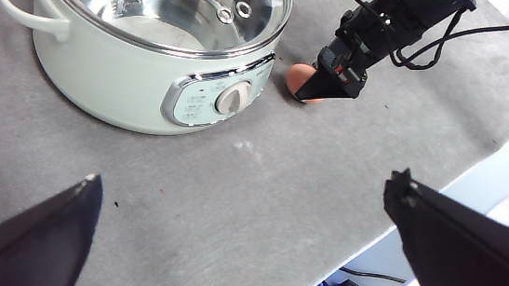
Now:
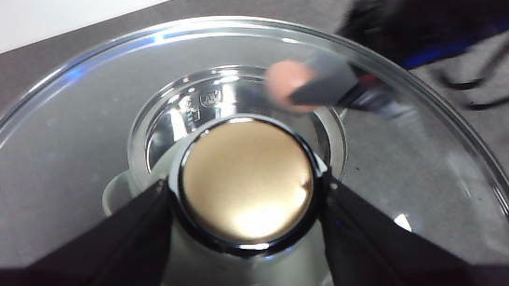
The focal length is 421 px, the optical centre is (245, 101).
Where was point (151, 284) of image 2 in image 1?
on the gripper
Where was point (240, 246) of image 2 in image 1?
moved
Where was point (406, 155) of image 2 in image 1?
hidden
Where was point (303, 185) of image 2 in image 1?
moved
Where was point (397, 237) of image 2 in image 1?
on the gripper
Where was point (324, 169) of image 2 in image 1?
moved
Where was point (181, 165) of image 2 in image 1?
moved
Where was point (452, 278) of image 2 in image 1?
on the gripper
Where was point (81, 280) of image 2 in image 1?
on the gripper
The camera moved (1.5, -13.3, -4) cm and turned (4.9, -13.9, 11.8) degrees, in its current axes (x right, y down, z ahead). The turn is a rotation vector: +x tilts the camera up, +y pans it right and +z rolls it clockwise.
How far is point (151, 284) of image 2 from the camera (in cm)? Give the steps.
In image 1: it moves with the camera, so can't triangulate
Estimated depth ≈ 10.5 cm
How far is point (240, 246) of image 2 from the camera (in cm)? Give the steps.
In image 1: it moved, so can't triangulate
Estimated depth ≈ 10.4 cm
